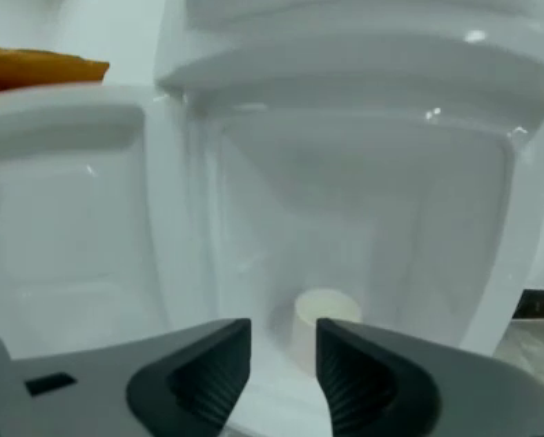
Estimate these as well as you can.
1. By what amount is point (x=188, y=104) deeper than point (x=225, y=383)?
by 82 mm
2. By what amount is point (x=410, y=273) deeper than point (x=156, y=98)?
by 125 mm
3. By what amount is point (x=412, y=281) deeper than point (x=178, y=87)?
by 126 mm
